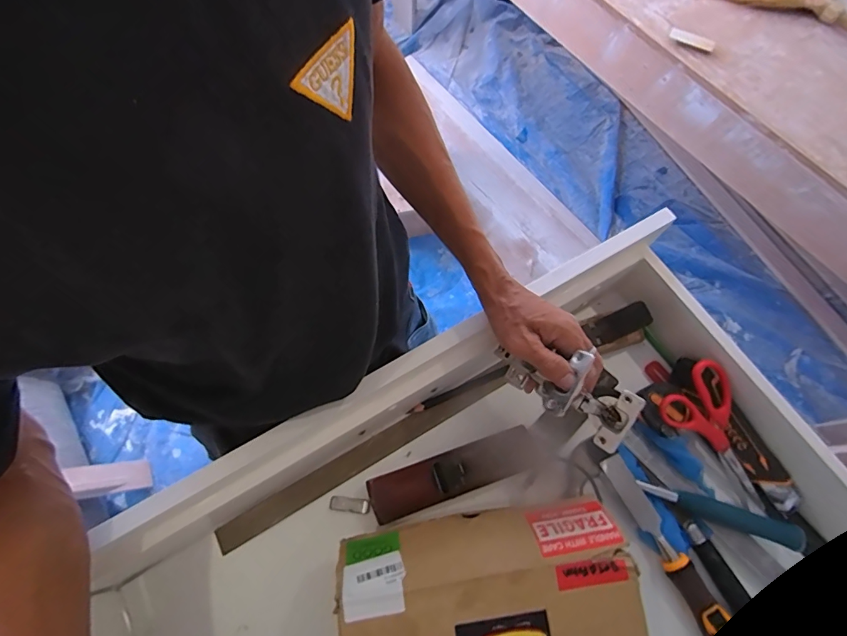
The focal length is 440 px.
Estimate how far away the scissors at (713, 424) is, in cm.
51.8
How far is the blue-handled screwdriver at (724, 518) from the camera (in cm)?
49.2
